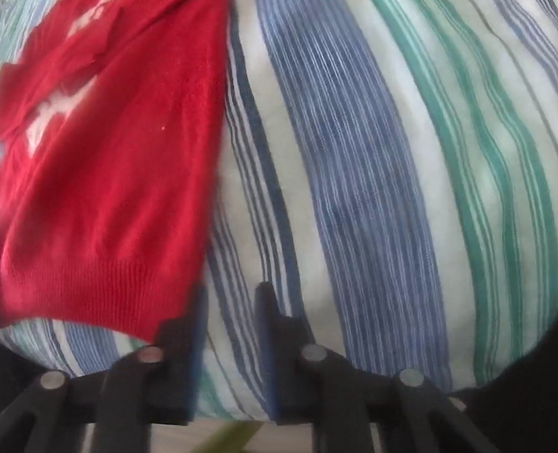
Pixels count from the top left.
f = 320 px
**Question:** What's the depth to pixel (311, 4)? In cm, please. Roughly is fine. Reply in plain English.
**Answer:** Pixel (311, 4) has a depth from the camera of 15cm.

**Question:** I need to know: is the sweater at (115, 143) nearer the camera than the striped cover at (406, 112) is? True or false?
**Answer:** false

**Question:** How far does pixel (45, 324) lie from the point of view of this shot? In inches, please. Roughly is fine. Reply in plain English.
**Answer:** The camera is separated from pixel (45, 324) by 8in.

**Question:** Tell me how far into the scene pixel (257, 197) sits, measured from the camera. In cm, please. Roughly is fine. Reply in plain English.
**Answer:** Measured from the camera, pixel (257, 197) is 16cm away.

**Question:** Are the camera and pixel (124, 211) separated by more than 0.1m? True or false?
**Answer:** true

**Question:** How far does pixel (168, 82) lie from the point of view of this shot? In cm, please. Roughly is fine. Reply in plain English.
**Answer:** Looking through the camera, pixel (168, 82) is about 18cm away.

